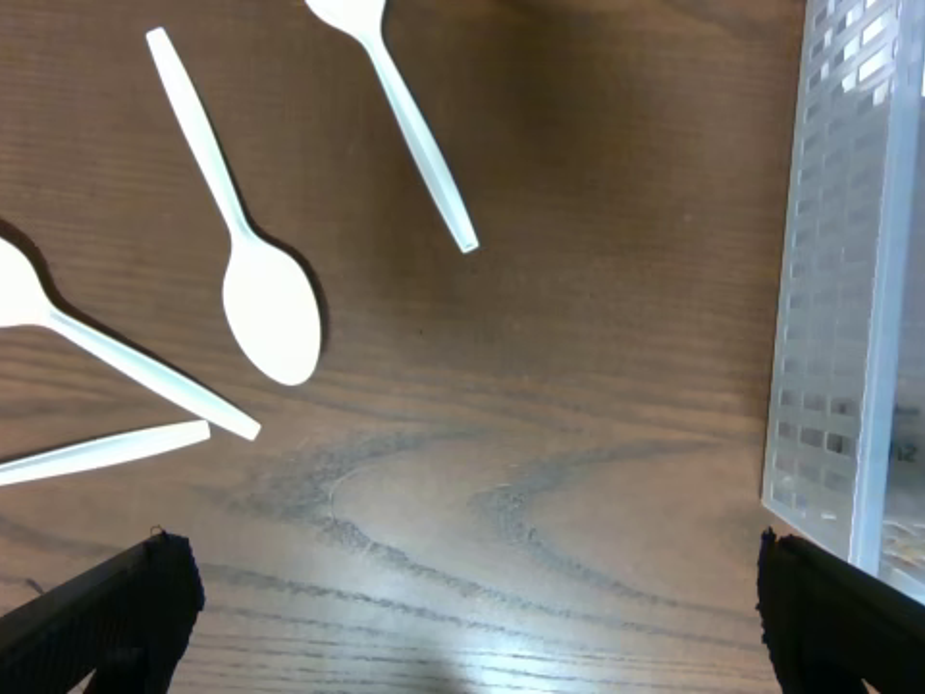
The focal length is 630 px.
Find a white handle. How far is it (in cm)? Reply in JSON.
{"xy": [143, 369], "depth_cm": 27.3}
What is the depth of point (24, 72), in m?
0.273
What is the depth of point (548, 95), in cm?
27.9
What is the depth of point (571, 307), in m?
0.279
